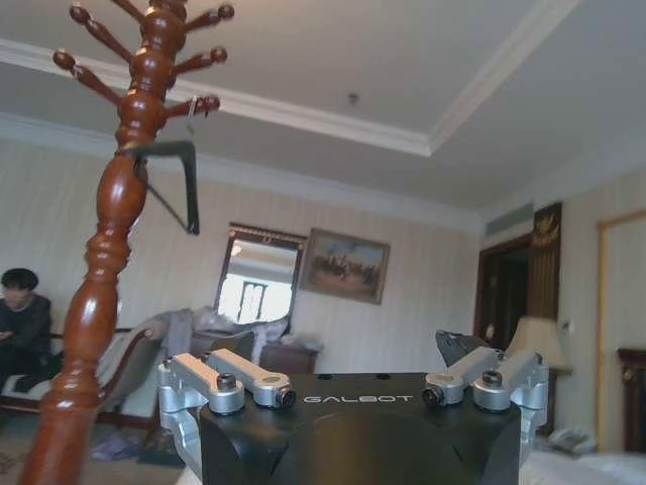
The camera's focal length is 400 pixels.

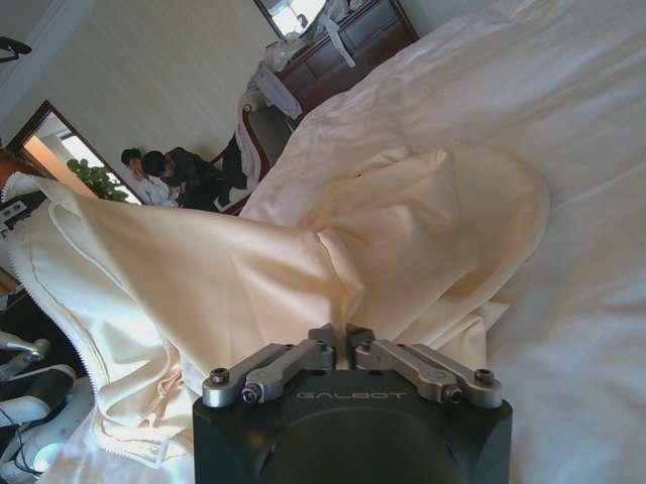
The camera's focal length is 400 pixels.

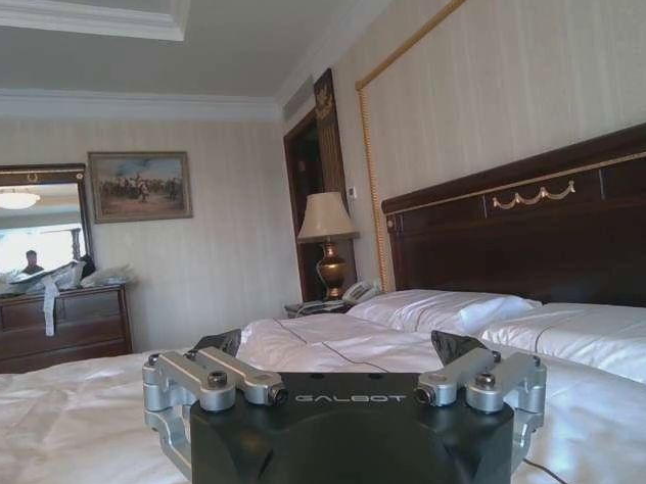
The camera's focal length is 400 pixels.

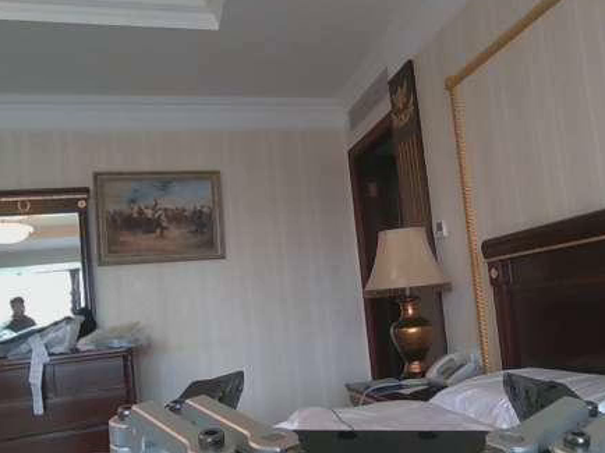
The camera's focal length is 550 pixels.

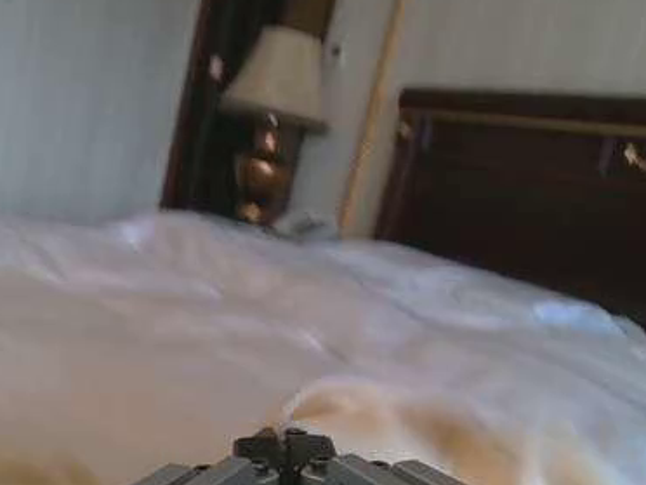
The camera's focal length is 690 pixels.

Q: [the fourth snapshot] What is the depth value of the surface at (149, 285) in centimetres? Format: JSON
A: {"result_cm": 363}
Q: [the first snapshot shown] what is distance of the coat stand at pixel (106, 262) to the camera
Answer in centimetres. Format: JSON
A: {"result_cm": 69}
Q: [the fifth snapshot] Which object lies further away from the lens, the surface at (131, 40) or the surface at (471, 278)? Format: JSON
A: {"result": "surface at (131, 40)"}
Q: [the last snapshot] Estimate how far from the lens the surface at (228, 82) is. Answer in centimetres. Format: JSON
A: {"result_cm": 372}
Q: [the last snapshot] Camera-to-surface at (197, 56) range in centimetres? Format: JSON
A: {"result_cm": 368}
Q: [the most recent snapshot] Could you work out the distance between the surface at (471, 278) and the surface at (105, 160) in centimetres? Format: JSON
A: {"result_cm": 243}
